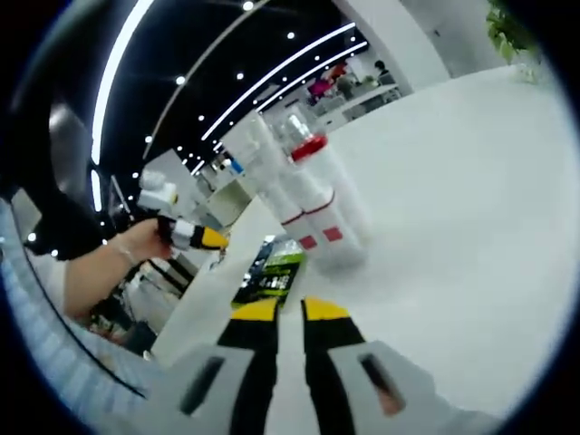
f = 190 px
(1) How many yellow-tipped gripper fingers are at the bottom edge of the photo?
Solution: There are two yellow-tipped gripper fingers.
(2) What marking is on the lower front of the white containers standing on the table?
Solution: Red squares
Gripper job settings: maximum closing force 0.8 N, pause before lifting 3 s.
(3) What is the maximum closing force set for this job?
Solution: The maximum closing force is 0.8 N.
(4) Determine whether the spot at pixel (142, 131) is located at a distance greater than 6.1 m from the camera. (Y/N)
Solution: N
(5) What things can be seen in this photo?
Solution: White bottles, a green and black packet, a white table, gripper jaws, a person's arm holding another device, a plant and ceiling lights are in view.
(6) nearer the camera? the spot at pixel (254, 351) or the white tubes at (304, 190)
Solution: spot at pixel (254, 351)
